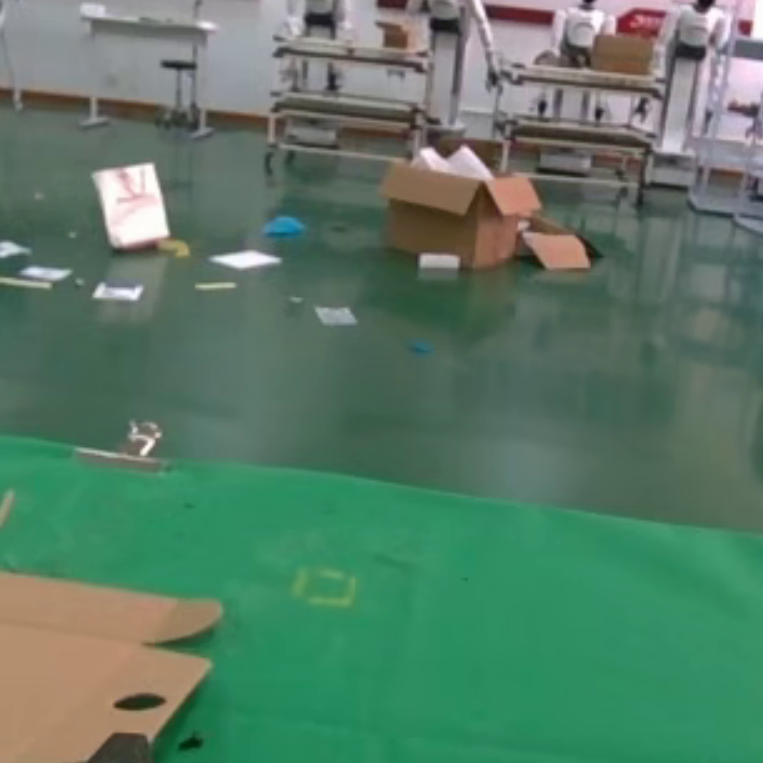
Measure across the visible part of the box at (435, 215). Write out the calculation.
Actual size ≈ 58.2 cm
Edges: (389, 211), (515, 224)
Size in the image = sqrt((515 - 389)^2 + (224 - 211)^2) = 127 px
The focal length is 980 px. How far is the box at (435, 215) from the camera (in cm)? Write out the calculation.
Distance = focal length * actual size / size in the image = 980 * 58.2 / 127 = 449.1 cm
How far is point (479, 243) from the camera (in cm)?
434.4
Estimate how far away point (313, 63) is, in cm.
637.5
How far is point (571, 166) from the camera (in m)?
6.045
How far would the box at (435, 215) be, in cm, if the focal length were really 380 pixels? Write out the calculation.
Distance = focal length * actual size / size in the image = 380 * 58.2 / 127 = 174.1 cm
